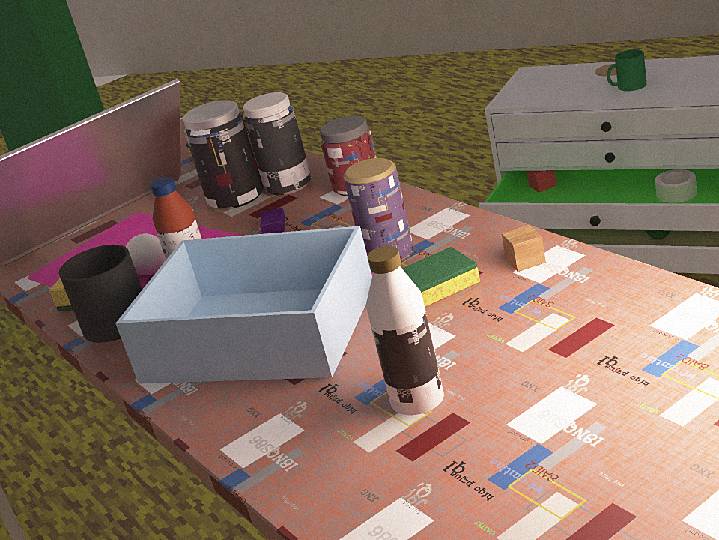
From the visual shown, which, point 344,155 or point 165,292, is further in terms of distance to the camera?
point 344,155

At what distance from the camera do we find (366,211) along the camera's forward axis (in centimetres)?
131.3

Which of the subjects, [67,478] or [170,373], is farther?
[67,478]

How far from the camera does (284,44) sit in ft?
17.977

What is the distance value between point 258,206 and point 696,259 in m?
1.505

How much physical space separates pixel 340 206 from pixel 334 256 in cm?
25.1

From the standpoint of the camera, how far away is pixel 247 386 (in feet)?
3.868

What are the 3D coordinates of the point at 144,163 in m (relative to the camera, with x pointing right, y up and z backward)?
(-0.336, 0.167, -1.688)

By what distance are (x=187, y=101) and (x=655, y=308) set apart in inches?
175.16

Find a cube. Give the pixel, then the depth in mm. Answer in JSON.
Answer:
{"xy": [523, 247], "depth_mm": 1255}

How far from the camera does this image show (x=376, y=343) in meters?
1.048

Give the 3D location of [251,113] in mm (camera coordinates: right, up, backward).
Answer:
(-157, 227, -1564)

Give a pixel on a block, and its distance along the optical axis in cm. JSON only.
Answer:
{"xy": [272, 221], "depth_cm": 150.3}

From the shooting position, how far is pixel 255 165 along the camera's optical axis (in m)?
1.621

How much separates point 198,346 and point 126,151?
558mm

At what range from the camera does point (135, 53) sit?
5931 millimetres

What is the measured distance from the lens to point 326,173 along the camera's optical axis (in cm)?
165.8

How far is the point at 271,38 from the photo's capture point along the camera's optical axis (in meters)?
5.496

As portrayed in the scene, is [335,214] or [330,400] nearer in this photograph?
[330,400]
